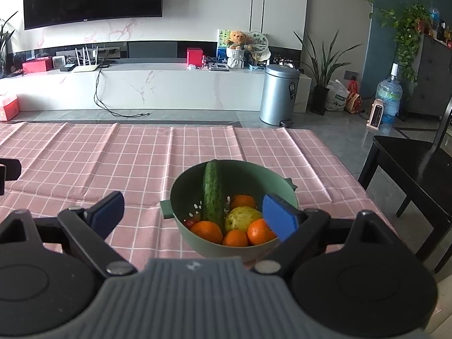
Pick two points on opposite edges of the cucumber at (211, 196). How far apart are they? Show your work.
Real size ≈ 3.3 cm
Edge pixels: (203, 196), (224, 196)
Size in pixels = 224 - 203 = 21 px
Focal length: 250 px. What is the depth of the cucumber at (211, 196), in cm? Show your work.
Depth = focal length × real size / size in pixels = 250 × 3.3 / 21 = 39.3 cm
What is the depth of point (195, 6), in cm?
176.7
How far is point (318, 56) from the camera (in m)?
1.93
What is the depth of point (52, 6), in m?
1.56
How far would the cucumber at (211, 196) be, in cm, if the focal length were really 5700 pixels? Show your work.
Depth = focal length × real size / size in pixels = 5700 × 3.3 / 21 = 895.7 cm
